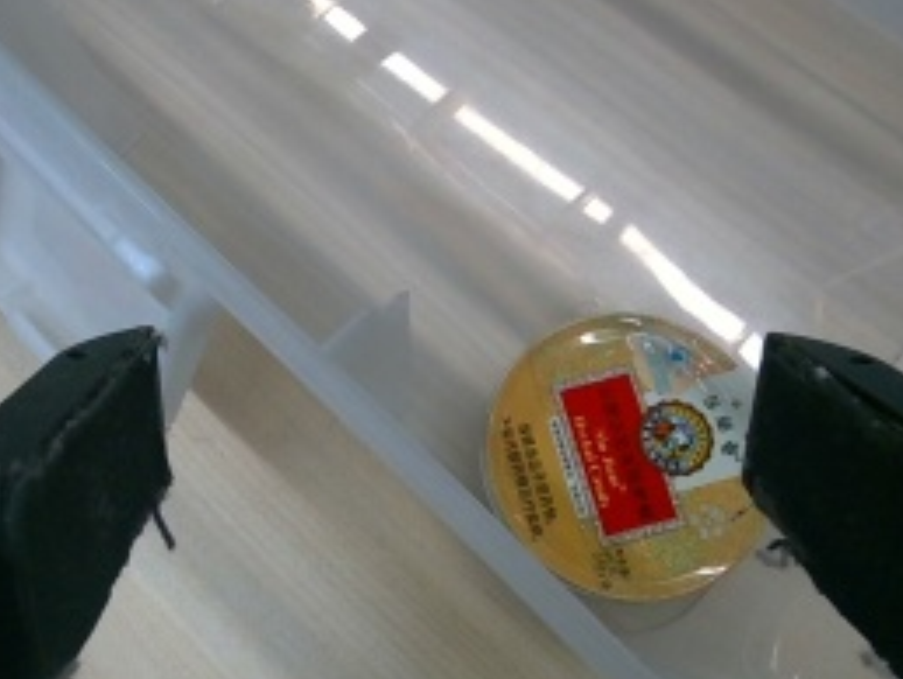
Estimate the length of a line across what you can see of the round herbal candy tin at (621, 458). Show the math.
Physical size ≈ 6.8 cm
Endpoints: (614, 316), (628, 599)
Size in the image = √((628 − 614)² + (599 − 316)²) = 283 px
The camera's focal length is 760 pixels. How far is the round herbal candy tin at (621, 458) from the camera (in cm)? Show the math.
Distance from the camera = focal length × physical size / size in the image = 760 × 6.8 / 283 = 18.3 cm
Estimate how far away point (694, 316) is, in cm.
22.0
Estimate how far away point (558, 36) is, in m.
0.248
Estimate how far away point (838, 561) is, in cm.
8.0
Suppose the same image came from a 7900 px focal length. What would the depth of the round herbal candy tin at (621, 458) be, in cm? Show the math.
Distance from the camera = focal length × physical size / size in the image = 7900 × 6.8 / 283 = 189.8 cm
